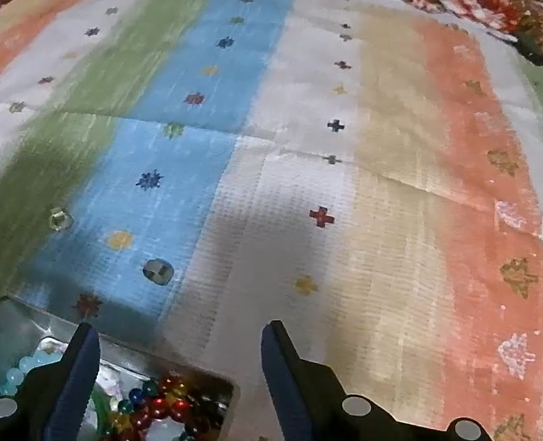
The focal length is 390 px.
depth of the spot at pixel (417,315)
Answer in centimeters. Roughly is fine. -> 26 centimeters
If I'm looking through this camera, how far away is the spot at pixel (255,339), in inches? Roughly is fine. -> 10 inches
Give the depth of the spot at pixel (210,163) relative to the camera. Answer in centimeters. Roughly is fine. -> 32 centimeters
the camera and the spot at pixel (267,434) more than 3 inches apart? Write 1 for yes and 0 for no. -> 1
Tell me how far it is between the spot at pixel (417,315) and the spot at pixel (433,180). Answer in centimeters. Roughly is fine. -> 13 centimeters
